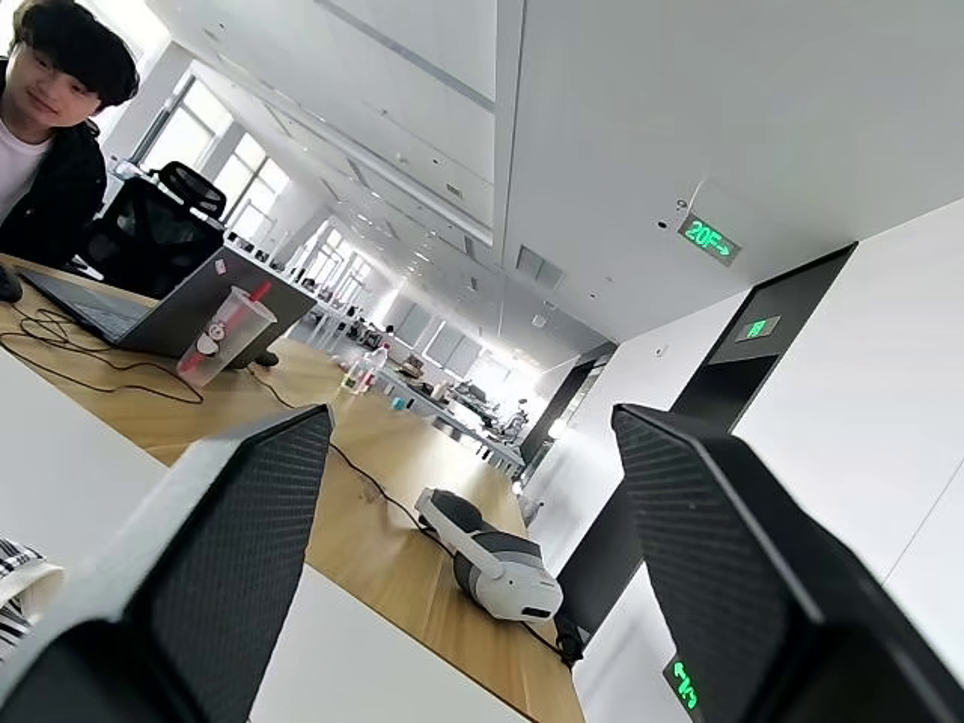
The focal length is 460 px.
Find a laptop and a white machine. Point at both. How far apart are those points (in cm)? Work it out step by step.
Laptop: pixel (161, 330), depth: about 75.0 cm
White machine: pixel (500, 571), depth: about 62.9 cm
Difference in the image plane: about 64.9 cm
Depth difference = 75.0 - 62.9 = 12.1 cm
Distance = sqrt(difference in the image plane^2 + depth difference^2) = sqrt(64.9^2 + 12.1^2) = 66.0 cm
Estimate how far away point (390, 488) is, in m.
0.89
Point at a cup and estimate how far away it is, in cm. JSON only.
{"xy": [238, 323], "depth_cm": 78.1}
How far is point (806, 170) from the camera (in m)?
1.93
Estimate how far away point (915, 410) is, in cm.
130.8
